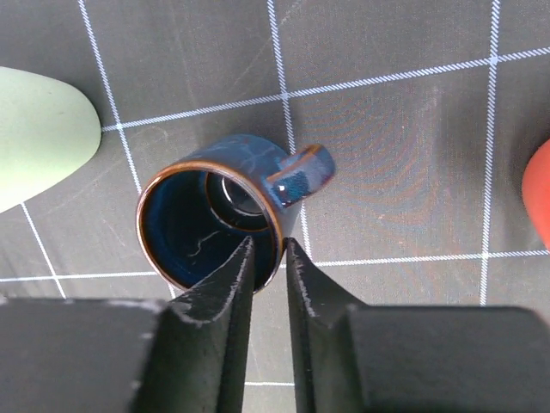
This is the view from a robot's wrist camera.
1. Need depth of point (357, 161) from the camera.
about 19.3 cm
2. What depth would a depth sensor at the camera report for point (403, 234)?
about 20.3 cm
3. Need depth of the dark blue mug seen at (249, 155) from the camera.
about 15.1 cm
4. camera to point (525, 131) distance pls
about 17.0 cm
5. Is point (389, 95) less than 30 cm away from where the picture was taken? (Y/N)
Y
6. Point (473, 142) or point (351, 237), farther from camera?
point (351, 237)
